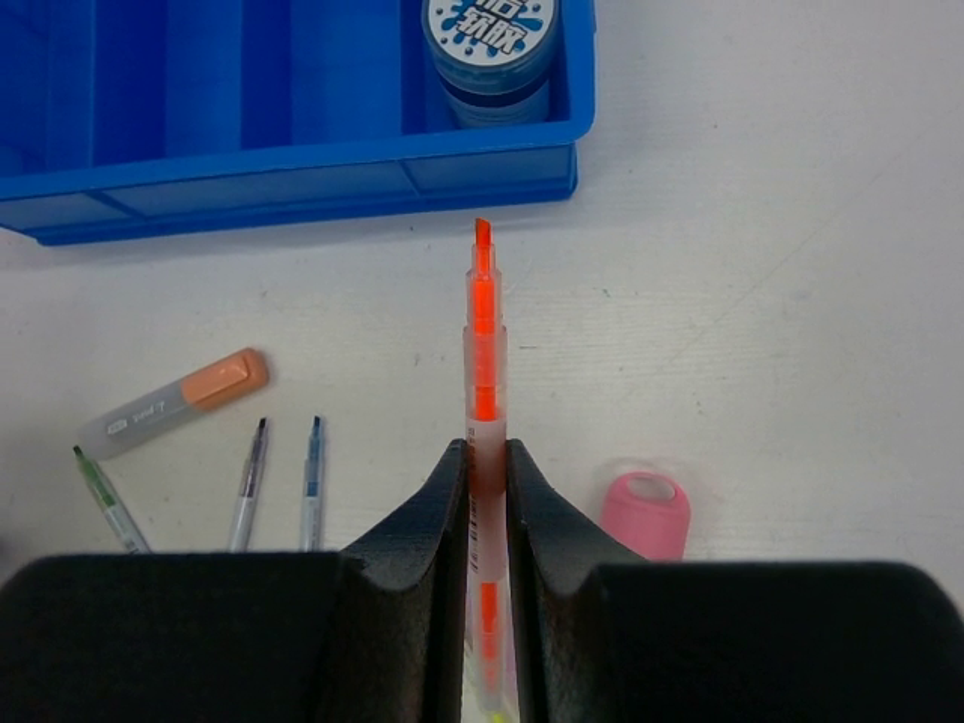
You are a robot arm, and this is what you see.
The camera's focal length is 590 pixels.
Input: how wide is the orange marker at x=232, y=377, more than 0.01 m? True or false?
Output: true
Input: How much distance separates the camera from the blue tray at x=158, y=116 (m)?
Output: Roughly 0.355 m.
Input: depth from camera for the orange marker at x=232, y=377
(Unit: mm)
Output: The camera is 330 mm from the orange marker at x=232, y=377.
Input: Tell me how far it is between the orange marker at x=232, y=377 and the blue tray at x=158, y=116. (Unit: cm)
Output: About 17.0 cm, straight-line.
